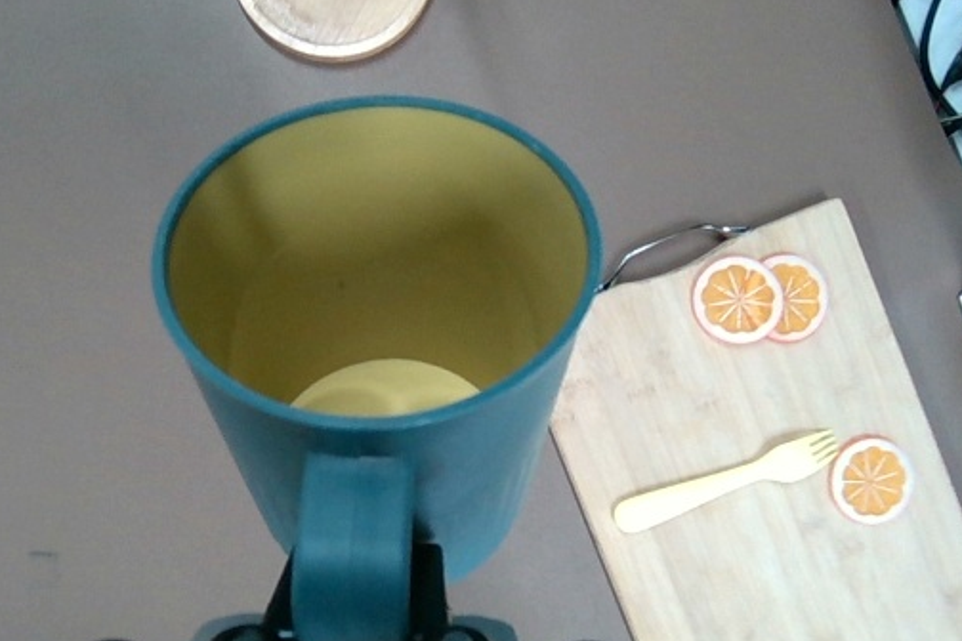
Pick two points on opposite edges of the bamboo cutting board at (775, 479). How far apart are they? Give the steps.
Actual size: about 24.1 cm
Edge pixels: (599, 549), (926, 420)
Apparent size = sqrt((926 - 599)^2 + (549 - 420)^2) = 352 px
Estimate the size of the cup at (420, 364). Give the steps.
Actual size: about 11.1 cm
Edge pixels: (311, 107), (498, 546)
Apparent size = sqrt((498 - 311)^2 + (546 - 107)^2) = 477 px
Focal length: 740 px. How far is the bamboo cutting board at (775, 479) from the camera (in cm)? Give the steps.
Distance = focal length * actual size / apparent size = 740 * 24.1 / 352 = 50.7 cm
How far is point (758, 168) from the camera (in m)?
0.507
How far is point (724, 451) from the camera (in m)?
0.494
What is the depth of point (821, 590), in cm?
50.0
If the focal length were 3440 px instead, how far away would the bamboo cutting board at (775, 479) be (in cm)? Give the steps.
Distance = focal length * actual size / apparent size = 3440 * 24.1 / 352 = 235.5 cm
